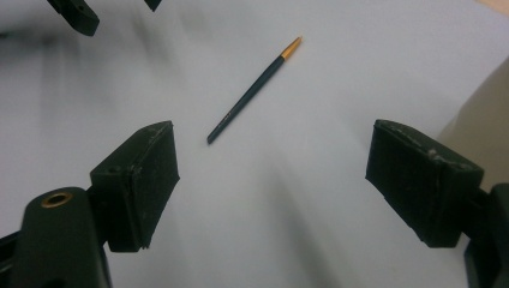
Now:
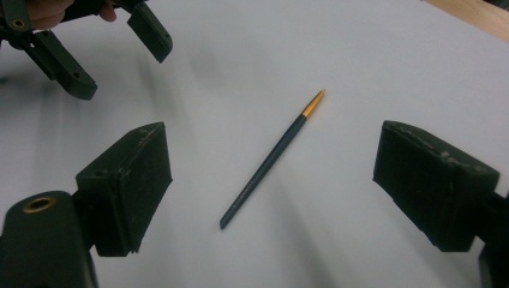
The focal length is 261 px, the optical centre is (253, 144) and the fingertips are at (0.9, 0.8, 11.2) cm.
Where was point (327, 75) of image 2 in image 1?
[304, 23]
